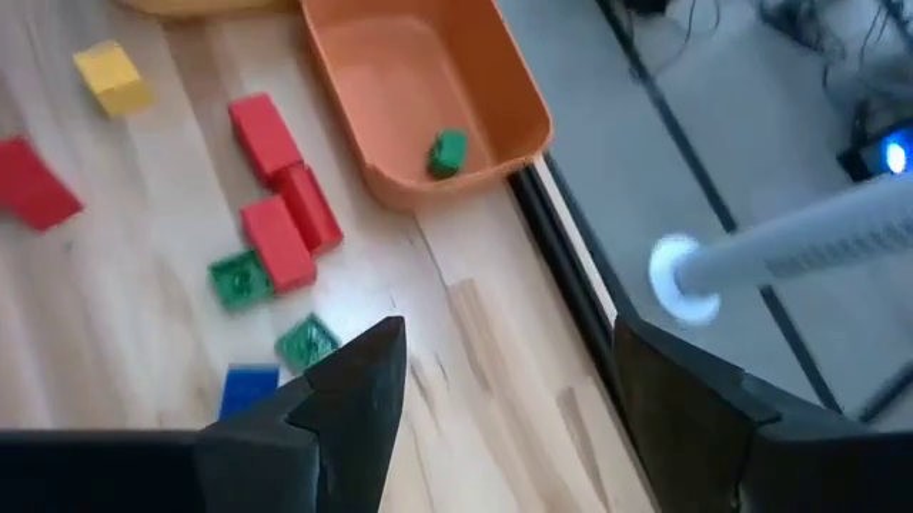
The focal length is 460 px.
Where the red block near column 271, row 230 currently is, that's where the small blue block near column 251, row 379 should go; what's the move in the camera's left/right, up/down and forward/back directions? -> 0.8 cm right; 9.8 cm up; 1.3 cm forward
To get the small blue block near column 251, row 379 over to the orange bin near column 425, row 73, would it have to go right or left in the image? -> Right
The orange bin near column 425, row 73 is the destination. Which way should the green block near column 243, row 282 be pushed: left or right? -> Right
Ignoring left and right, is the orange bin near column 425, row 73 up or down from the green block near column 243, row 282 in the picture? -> Up
